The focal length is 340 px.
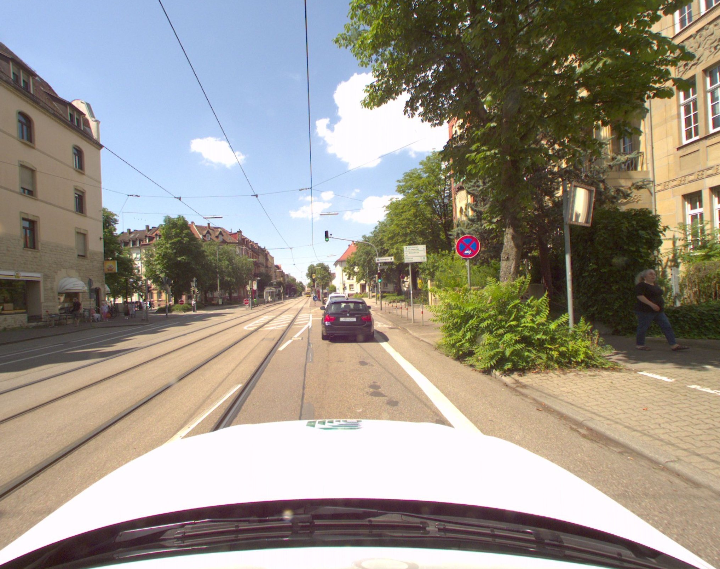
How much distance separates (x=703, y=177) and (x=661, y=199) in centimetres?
149

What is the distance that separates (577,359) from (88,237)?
33.6m

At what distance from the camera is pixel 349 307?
448 inches

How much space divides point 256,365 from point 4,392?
15.0 feet

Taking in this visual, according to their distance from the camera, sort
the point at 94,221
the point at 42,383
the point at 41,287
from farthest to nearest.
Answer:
the point at 94,221 → the point at 41,287 → the point at 42,383

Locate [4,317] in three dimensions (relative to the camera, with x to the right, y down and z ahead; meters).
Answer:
(-20.99, 1.93, 18.31)

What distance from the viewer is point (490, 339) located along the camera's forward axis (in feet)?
21.7

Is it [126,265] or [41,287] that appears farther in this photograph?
[126,265]

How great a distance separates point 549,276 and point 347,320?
10.2 metres

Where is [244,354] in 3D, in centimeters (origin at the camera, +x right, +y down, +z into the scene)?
(-306, 181, 872)

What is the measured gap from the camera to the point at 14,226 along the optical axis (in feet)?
63.9

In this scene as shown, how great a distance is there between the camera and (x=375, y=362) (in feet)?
25.0

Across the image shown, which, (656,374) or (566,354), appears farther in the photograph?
(566,354)

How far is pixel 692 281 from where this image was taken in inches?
469

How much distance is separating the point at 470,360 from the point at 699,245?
1030 cm

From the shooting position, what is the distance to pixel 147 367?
24.2 ft

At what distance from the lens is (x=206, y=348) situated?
10.0m

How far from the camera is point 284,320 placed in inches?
806

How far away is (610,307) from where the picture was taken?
366 inches

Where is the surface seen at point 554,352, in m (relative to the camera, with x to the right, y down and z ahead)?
(3.37, 1.18, 6.35)

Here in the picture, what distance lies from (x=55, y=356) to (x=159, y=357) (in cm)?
461

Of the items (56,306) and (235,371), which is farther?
(56,306)

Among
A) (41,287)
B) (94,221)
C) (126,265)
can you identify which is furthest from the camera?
(126,265)
